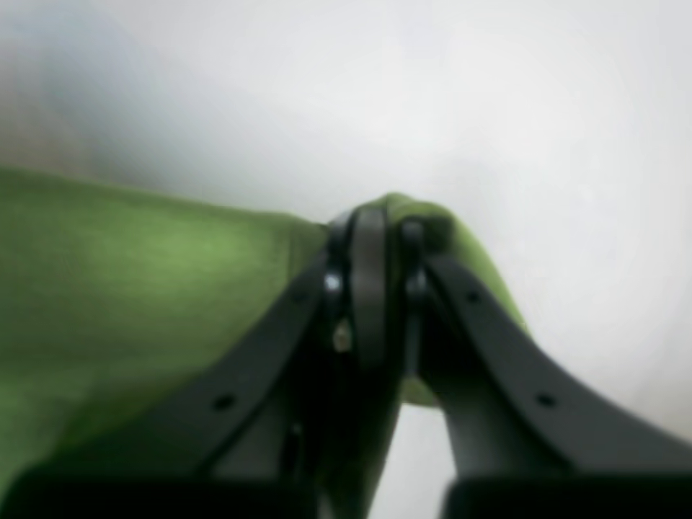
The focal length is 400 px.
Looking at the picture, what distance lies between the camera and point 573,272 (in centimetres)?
24.4

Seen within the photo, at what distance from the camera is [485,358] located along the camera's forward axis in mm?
65

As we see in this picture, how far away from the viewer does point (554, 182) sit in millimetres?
233

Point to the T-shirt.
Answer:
(104, 288)

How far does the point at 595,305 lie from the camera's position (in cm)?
24.8

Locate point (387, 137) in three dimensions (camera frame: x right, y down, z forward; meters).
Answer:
(0.025, -0.071, 0.228)

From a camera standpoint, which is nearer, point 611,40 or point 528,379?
point 528,379

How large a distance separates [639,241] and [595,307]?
51 millimetres

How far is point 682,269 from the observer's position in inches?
9.52

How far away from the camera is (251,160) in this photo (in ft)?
0.759

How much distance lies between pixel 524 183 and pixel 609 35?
3.77 inches

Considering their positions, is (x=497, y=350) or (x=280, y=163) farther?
(x=280, y=163)

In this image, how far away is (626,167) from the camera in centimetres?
22.9

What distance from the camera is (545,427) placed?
51 mm

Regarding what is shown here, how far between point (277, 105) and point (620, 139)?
0.206 metres

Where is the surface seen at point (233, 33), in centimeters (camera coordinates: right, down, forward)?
(-5.9, -12.1, 21.8)

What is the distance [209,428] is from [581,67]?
26.1cm
